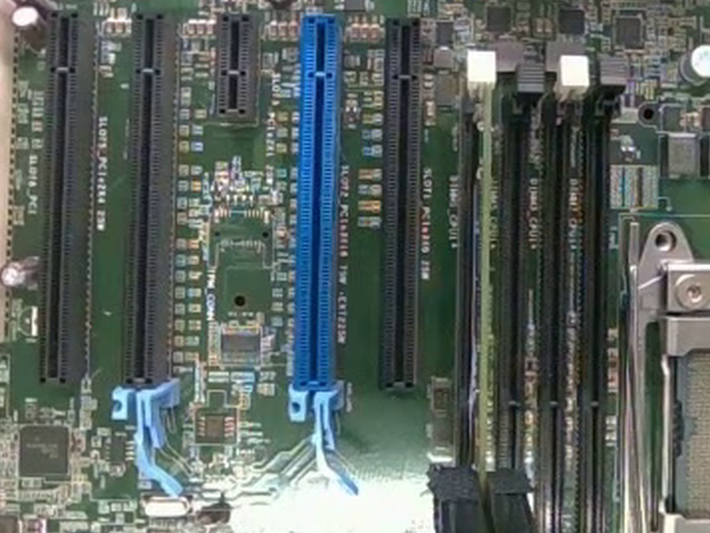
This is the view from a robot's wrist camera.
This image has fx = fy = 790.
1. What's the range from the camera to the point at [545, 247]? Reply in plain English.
The camera sees the point at [545, 247] at a depth of 19.4 cm.
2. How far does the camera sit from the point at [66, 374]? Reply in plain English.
The point at [66, 374] lies at roughly 19.9 cm from the camera.
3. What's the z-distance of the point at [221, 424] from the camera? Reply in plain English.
The distance between the camera and the point at [221, 424] comes out to 20.3 cm.
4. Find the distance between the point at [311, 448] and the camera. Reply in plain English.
The point at [311, 448] appears at a camera distance of 20.2 cm.
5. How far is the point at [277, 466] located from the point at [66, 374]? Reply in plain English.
The point at [277, 466] and the point at [66, 374] are 5.5 cm apart.
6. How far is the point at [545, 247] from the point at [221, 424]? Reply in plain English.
The straight-line distance between the point at [545, 247] and the point at [221, 424] is 9.2 cm.
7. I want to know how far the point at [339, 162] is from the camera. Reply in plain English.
The distance from the camera to the point at [339, 162] is 19.8 cm.
